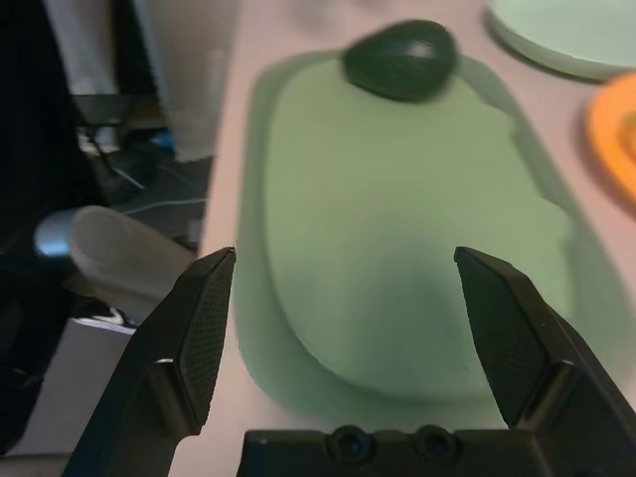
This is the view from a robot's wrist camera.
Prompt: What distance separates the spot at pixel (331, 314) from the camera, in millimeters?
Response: 216 millimeters

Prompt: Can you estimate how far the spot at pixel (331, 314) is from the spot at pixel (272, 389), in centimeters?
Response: 5.0 centimeters

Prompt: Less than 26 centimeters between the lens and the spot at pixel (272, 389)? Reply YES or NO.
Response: YES

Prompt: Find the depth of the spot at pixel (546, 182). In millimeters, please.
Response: 275 millimeters

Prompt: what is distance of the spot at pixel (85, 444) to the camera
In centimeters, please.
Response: 6.4 centimeters

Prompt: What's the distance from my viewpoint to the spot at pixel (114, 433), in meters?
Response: 0.064 meters

